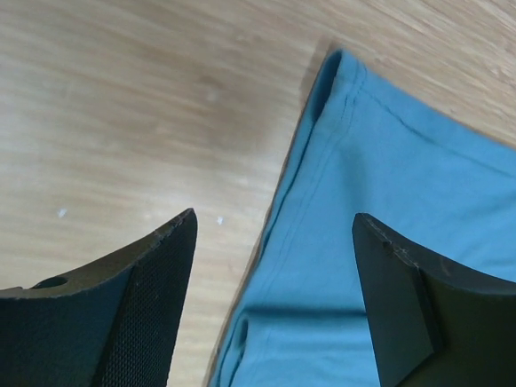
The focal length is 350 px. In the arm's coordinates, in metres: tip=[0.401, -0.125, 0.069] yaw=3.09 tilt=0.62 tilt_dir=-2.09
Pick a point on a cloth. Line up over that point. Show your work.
Cloth: at (374, 152)
Spot straight below the gripper: (248, 176)
Offset right in the image ~ 0.081 m
Offset up in the image ~ 0.008 m
Image right, in the arm's axes = (cos(yaw), sin(yaw)) = (cos(3.09), sin(3.09)) = (-0.999, 0.052)
Image up, in the arm's axes = (-sin(yaw), cos(yaw)) = (-0.052, -0.999)
Move = offset right * image right + offset up * image up = 0.081 * (-0.999, 0.052) + 0.008 * (-0.052, -0.999) = (-0.081, -0.004) m
Target = tip + move = (0.401, -0.125) + (-0.081, -0.004) = (0.320, -0.129) m
Length of the move = sqrt((-0.081)**2 + (-0.004)**2) = 0.081 m
Lined up already (within 0.02 m)? 0.081 >= 0.02, so no
